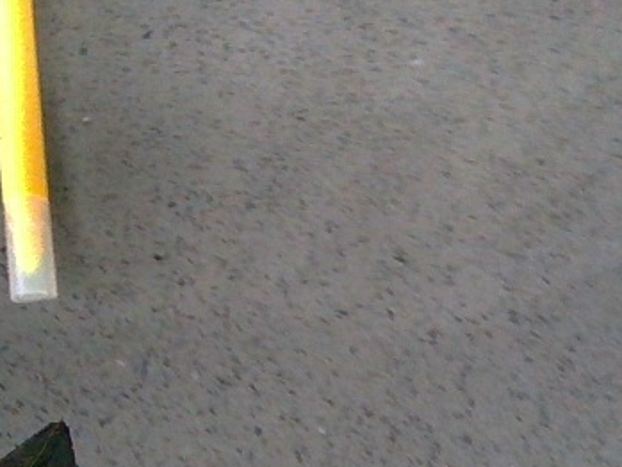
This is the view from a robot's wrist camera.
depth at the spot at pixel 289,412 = 249 millimeters
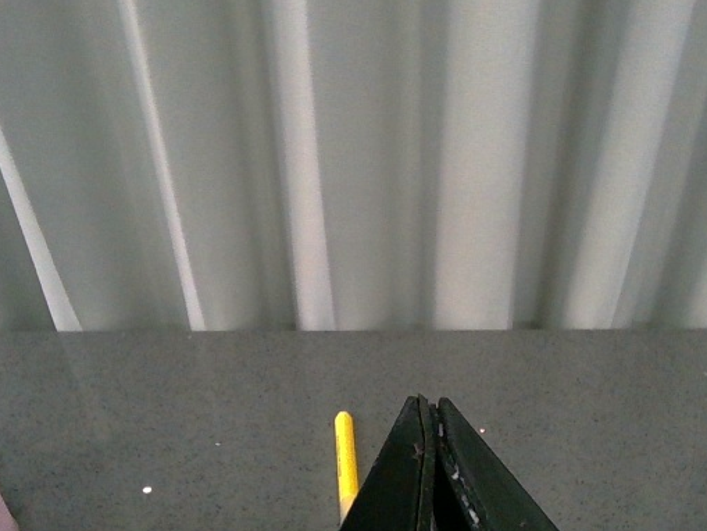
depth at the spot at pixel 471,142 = 546 millimeters
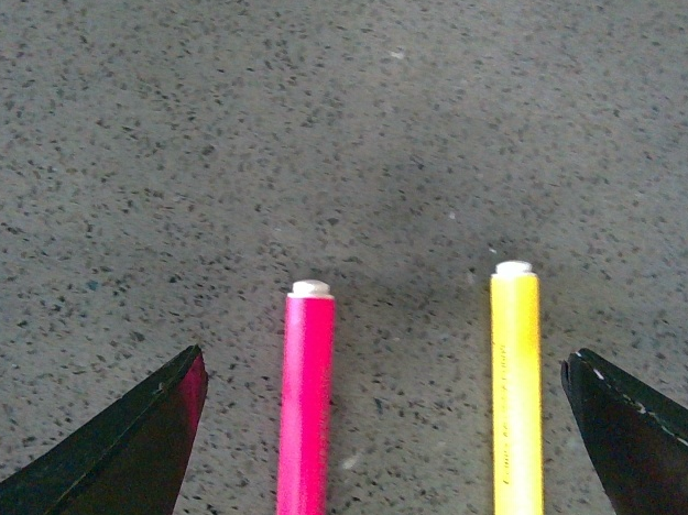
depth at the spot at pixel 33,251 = 151 millimeters
